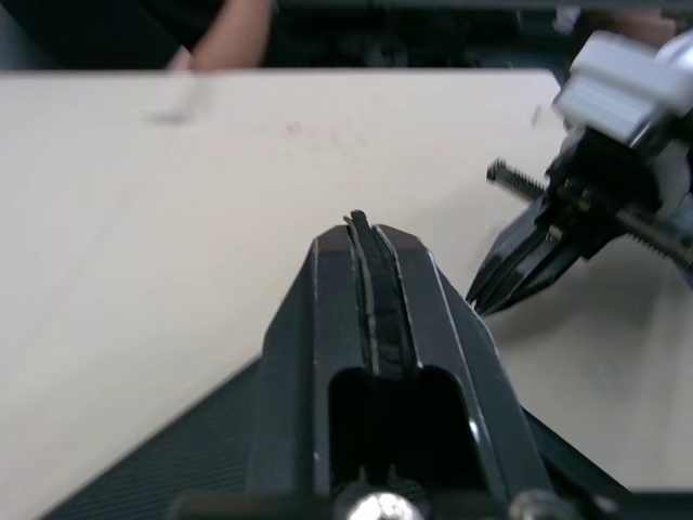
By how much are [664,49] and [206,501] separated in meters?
0.196

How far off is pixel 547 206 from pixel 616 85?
0.235ft

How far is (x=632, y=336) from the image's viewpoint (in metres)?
0.225

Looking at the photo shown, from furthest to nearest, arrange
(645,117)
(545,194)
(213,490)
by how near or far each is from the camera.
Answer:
(545,194), (645,117), (213,490)

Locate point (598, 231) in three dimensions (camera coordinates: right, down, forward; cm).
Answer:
(12.4, -1.4, 20.8)

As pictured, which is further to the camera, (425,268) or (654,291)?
(654,291)

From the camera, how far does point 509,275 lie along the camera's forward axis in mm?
208

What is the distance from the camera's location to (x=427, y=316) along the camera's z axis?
63 mm

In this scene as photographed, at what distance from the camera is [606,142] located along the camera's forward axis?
16.8 cm

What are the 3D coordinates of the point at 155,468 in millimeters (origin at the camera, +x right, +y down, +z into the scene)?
(-34, 38, 76)

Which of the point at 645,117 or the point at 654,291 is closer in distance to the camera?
the point at 645,117

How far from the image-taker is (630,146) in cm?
15.8

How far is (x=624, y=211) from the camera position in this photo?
0.631 ft

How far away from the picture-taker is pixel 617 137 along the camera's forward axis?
6.11 inches

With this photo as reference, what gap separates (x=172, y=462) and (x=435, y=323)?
0.176 feet

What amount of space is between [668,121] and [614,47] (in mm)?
34

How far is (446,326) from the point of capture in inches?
2.45

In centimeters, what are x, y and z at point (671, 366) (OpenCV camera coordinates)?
(16.4, 5.4, 21.1)

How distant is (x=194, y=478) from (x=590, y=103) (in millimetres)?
181

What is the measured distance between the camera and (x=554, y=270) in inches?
8.23

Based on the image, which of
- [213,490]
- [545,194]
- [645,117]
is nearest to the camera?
[213,490]

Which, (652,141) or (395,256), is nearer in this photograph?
(395,256)

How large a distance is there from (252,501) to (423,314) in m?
0.033
